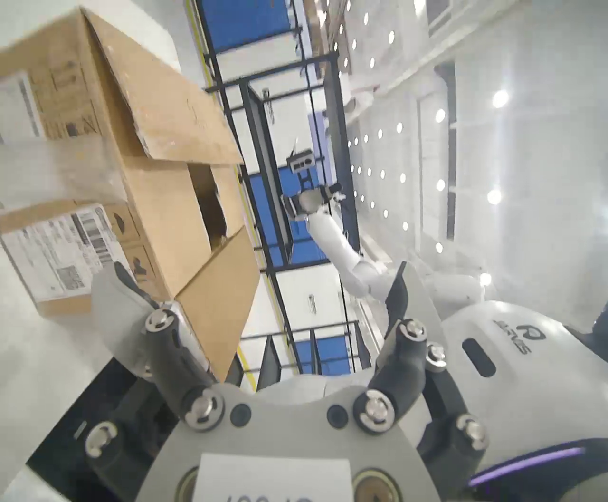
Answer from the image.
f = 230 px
d(the white paper label at [57, 255], point [433, 190]) ... 20.6 feet
depth to point [521, 280] ... 12.7 feet
the white paper label at [57, 255] depth value ... 0.7 feet
point [474, 235] / point [479, 211] distance ... 1.6 feet
point [474, 235] depth (from camera) ... 15.1 feet
point [479, 211] range from camera ... 14.4 feet
depth reading for point [135, 256] ... 0.6 feet
camera range to point [433, 190] ... 17.0 feet
